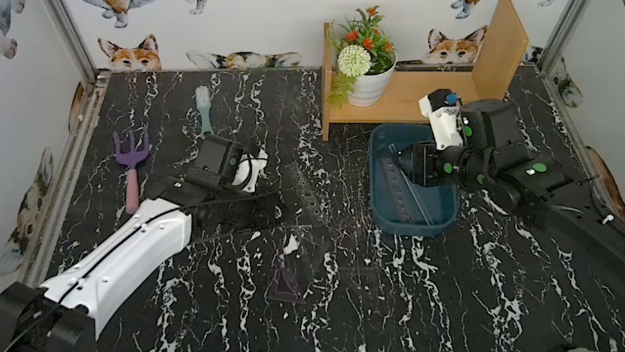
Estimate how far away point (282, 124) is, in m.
1.131
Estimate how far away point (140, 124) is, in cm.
113.8
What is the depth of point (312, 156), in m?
1.071
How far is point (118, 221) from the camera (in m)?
0.976
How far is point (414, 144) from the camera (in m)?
0.745
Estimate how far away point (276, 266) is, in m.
0.913
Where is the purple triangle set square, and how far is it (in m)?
(284, 287), 0.885 m
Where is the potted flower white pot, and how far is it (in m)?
(365, 60), 0.934 m
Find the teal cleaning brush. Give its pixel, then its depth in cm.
(203, 93), 119.0 cm
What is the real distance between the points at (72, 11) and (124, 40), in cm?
13.0
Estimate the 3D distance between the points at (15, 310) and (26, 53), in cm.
65.4
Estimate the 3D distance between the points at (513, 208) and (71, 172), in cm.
91.1
